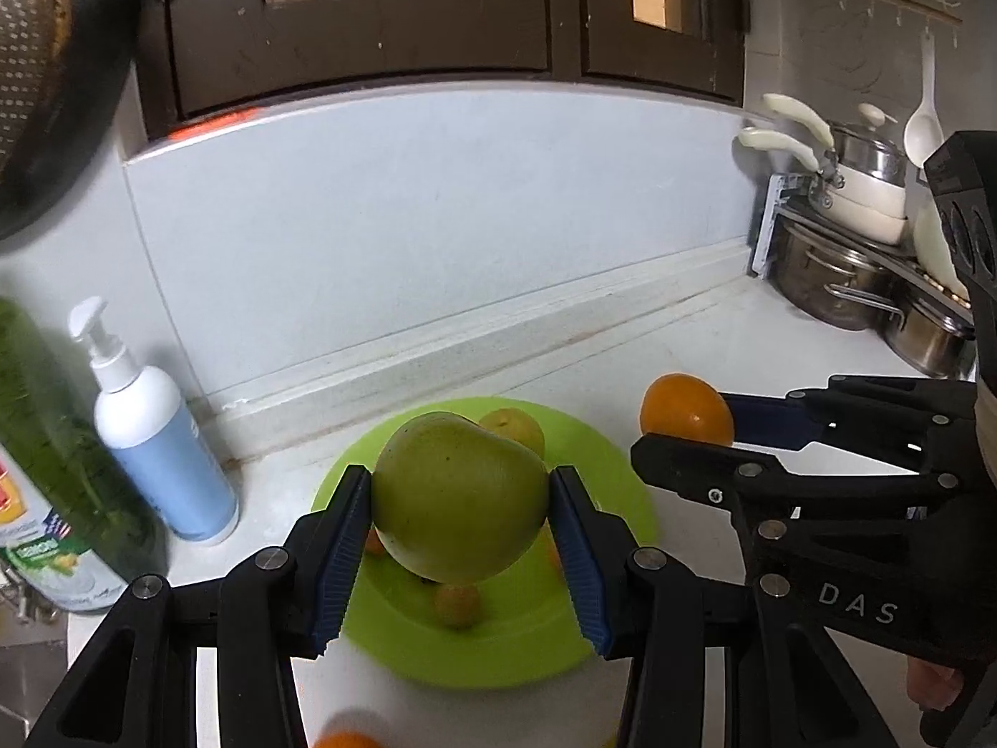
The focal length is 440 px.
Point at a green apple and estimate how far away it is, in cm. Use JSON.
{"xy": [458, 492], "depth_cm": 9.8}
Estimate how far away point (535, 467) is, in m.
0.11
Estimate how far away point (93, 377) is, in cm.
23.6
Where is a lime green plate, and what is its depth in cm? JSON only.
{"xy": [526, 638], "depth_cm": 20.1}
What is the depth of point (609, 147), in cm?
35.8
